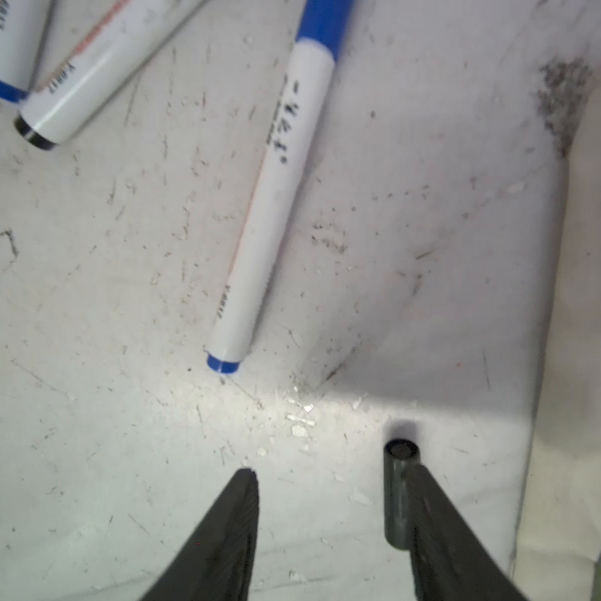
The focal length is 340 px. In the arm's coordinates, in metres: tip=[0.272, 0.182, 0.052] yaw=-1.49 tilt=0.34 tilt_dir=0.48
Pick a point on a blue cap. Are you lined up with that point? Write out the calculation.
Blue cap: at (325, 34)
Spot straight below the gripper: (337, 415)
Error right in the image ≈ -0.002 m
Error up in the image ≈ 0.119 m
Image right, in the arm's axes = (cos(yaw), sin(yaw)) = (cos(-1.49), sin(-1.49)) = (0.081, -0.997)
Image up, in the arm's axes = (-sin(yaw), cos(yaw)) = (0.997, 0.081)
Move = error right * image right + error up * image up = -0.002 * (0.081, -0.997) + 0.119 * (0.997, 0.081) = (0.118, 0.012) m
Target = tip + move = (0.272, 0.182) + (0.118, 0.012) = (0.390, 0.194) m
Distance to move = sqrt(0.118^2 + 0.012^2) = 0.119 m
Lined up (within 0.02 m)? 0.119 >= 0.02, so no
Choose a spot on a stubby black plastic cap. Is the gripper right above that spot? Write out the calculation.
Stubby black plastic cap: at (34, 138)
Spot straight below the gripper: (337, 415)
Error right in the image ≈ -0.100 m
Error up in the image ≈ 0.093 m
Image right, in the arm's axes = (cos(yaw), sin(yaw)) = (cos(-1.49), sin(-1.49)) = (0.081, -0.997)
Image up, in the arm's axes = (-sin(yaw), cos(yaw)) = (0.997, 0.081)
Move = error right * image right + error up * image up = -0.100 * (0.081, -0.997) + 0.093 * (0.997, 0.081) = (0.085, 0.107) m
Target = tip + move = (0.272, 0.182) + (0.085, 0.107) = (0.357, 0.289) m
Distance to move = sqrt(0.085^2 + 0.107^2) = 0.137 m
Lined up (within 0.02 m)? 0.137 >= 0.02, so no
